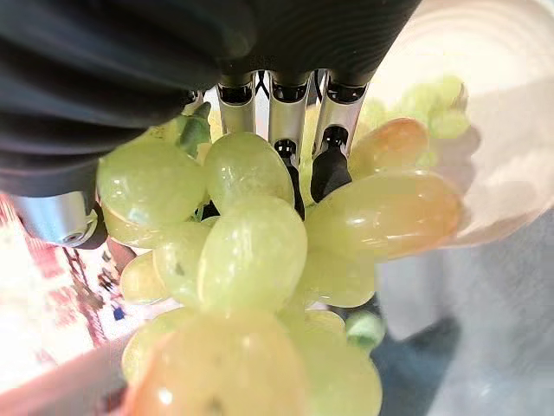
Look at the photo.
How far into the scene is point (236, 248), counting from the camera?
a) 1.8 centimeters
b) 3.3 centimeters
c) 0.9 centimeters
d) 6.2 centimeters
d) 6.2 centimeters
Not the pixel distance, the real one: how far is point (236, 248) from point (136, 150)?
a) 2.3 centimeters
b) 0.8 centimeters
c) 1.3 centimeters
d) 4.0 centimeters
d) 4.0 centimeters
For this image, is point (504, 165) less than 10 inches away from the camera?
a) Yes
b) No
a) Yes
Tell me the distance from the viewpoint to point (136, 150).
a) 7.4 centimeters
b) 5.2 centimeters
a) 7.4 centimeters
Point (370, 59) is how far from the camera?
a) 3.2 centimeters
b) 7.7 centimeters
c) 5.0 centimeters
b) 7.7 centimeters
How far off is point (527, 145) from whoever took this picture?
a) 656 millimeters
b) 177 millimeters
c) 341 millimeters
b) 177 millimeters
